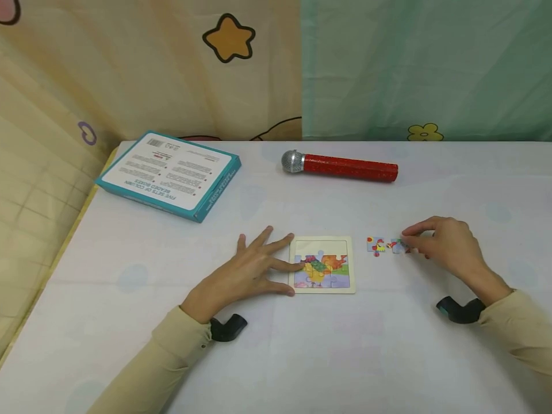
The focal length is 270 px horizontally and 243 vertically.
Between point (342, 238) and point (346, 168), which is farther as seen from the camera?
point (346, 168)

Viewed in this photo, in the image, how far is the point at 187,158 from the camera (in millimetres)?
566

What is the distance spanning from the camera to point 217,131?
26.72 inches

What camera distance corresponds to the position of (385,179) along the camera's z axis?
1.686 ft

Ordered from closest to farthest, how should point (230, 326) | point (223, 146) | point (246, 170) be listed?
point (230, 326), point (246, 170), point (223, 146)

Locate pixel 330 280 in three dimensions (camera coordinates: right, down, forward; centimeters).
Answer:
(9.0, 13.4, 43.3)

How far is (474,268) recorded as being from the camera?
314mm

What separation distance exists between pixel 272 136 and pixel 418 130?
0.354 metres

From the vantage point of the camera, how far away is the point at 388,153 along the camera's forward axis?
0.557m

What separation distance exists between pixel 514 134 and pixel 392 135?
0.286 m

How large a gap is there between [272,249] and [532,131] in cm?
68.3

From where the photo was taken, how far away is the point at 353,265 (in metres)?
0.441

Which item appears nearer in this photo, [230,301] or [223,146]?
[230,301]

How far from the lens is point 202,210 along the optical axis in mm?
513

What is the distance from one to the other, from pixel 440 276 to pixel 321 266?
0.653 feet

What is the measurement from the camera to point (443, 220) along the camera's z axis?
36.6 centimetres

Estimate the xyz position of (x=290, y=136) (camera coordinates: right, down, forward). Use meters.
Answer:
(0.035, -0.187, 0.642)

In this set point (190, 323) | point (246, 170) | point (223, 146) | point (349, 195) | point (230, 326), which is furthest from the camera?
point (223, 146)

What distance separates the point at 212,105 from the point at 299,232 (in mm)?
369

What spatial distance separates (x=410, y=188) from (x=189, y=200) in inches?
17.00

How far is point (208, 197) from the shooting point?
51.9 centimetres

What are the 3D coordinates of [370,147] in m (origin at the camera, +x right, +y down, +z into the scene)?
(0.212, -0.148, 0.576)
